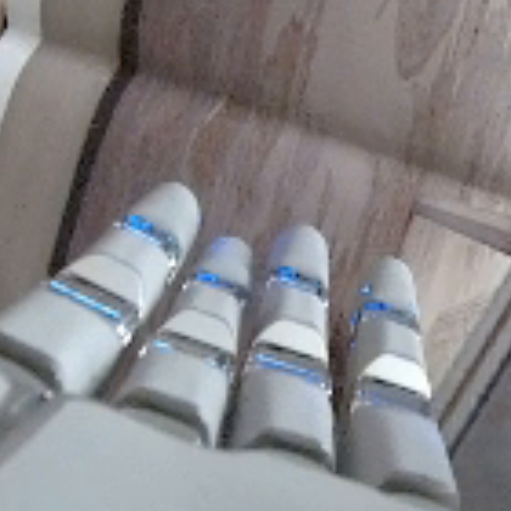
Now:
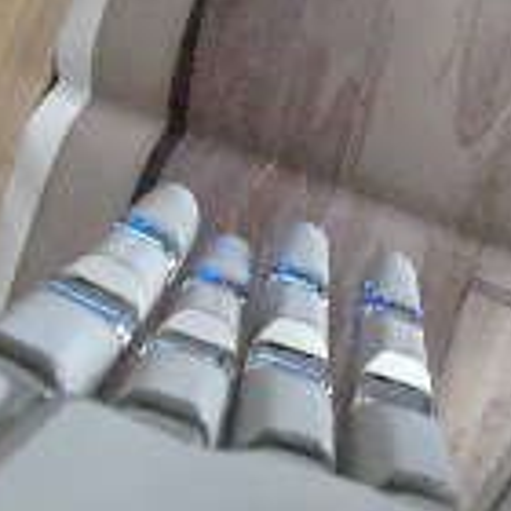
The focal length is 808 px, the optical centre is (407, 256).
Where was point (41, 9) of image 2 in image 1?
out of view
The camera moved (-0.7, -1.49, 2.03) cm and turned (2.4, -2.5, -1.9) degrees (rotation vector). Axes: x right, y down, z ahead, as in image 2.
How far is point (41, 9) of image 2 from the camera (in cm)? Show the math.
Match in image 1: out of view, so can't triangulate
Estimated depth ≈ 31.9 cm
